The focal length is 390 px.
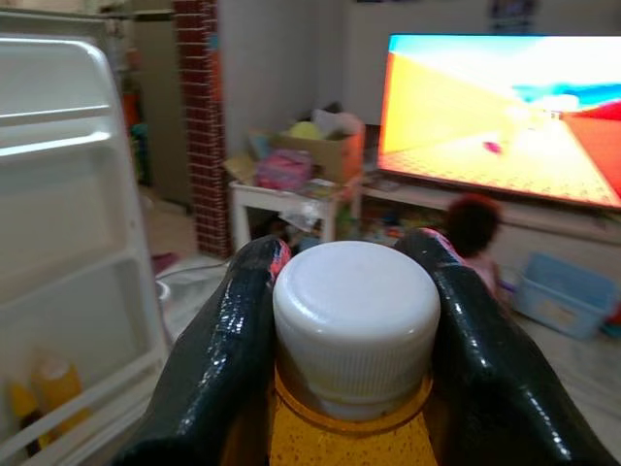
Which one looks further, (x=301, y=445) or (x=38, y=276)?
(x=38, y=276)

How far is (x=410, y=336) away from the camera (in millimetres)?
62

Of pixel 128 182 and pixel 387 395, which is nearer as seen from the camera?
pixel 387 395

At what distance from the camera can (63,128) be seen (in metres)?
0.570

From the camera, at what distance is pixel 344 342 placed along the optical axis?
60mm

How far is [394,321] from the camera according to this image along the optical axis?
6.2cm

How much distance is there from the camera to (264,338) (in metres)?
0.064

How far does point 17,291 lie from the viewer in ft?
1.906

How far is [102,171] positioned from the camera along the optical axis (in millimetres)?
654

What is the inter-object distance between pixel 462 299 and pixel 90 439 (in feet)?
2.819

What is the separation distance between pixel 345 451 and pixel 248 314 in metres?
0.030

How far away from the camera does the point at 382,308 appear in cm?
6.4

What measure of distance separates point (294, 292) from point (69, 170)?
688 millimetres

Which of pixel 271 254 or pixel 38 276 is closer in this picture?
pixel 271 254

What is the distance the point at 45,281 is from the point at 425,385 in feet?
2.254

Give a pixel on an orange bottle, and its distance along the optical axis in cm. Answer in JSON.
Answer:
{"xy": [343, 437], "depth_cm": 6.7}

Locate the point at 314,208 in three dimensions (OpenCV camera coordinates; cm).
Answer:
(2.0, -7.8, 155.7)

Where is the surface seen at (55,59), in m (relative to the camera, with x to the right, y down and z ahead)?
(-0.377, -0.250, 0.589)
